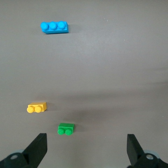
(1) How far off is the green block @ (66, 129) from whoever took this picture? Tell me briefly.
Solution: I'd say 57.0cm.
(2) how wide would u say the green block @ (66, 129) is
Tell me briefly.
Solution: Looks like 6.6cm.
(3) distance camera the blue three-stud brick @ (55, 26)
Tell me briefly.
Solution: 50.0cm.
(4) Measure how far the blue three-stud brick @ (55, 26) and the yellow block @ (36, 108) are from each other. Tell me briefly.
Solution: I get 32.5cm.
